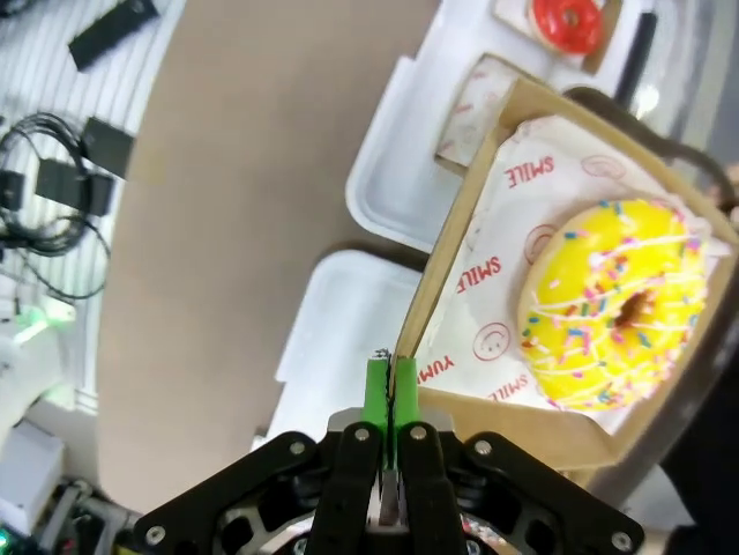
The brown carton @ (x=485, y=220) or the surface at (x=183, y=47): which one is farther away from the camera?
The surface at (x=183, y=47)

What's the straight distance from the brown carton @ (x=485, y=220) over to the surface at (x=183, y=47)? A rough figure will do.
40 cm

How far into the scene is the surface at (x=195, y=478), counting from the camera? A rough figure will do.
56 cm

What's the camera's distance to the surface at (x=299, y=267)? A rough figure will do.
46 cm

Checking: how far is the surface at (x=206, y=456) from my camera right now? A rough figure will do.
54 cm

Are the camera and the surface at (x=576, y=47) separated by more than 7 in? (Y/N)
Y

